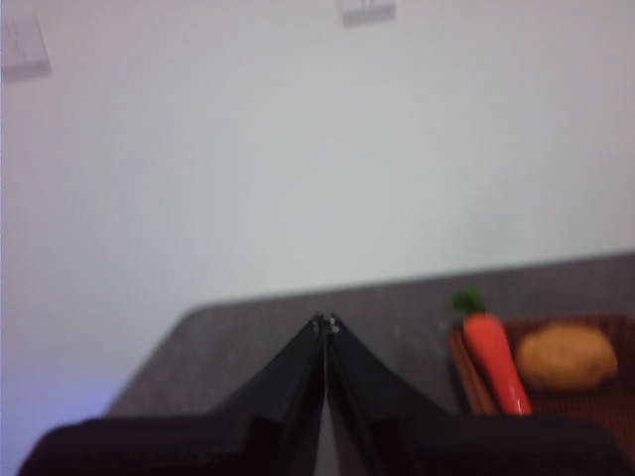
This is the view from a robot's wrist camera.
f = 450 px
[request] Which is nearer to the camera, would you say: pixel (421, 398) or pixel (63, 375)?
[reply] pixel (421, 398)
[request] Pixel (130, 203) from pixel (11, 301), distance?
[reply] 12.3 in
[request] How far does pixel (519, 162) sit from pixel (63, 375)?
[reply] 37.5 in
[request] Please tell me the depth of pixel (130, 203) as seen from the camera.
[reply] 31.7 in
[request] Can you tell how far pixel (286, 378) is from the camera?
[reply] 3.6 in
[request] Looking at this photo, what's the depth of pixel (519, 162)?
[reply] 30.7 in
